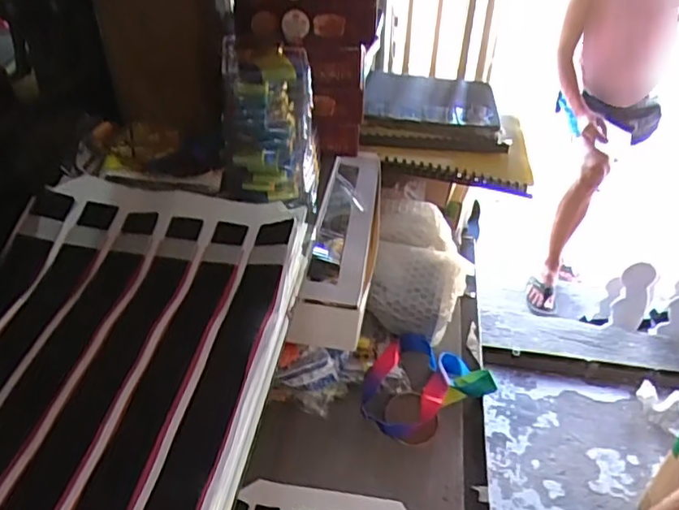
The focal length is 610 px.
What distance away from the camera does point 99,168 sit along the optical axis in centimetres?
53.2

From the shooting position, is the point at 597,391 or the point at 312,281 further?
the point at 597,391

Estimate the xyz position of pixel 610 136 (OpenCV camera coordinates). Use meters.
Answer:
(0.900, -0.396, 2.029)

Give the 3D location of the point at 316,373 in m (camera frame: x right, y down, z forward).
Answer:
(-0.025, 0.130, 0.671)

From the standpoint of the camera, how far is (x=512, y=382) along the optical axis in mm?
1766

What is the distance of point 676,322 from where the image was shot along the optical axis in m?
1.955

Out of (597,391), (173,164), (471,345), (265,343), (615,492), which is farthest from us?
(597,391)

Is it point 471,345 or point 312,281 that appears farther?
point 471,345

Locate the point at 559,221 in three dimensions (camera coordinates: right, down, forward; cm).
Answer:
(74.8, -11.5, 207.7)

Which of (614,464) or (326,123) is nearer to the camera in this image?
(326,123)

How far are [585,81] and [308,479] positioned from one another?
1.852 metres

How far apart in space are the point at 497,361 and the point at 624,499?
48.1 cm

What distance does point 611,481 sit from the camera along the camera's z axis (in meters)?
1.528

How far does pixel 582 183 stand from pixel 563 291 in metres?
0.440

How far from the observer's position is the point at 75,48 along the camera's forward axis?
555 mm

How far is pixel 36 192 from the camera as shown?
47.1cm

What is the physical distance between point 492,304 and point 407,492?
1.480 meters

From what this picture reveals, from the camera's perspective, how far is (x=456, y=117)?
90.3cm

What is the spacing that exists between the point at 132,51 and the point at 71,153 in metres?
0.109

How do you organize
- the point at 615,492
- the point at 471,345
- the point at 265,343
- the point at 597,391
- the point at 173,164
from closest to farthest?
the point at 265,343
the point at 173,164
the point at 471,345
the point at 615,492
the point at 597,391

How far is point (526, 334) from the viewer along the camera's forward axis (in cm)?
191.3

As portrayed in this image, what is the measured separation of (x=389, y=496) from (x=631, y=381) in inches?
53.85

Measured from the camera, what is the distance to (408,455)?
671mm
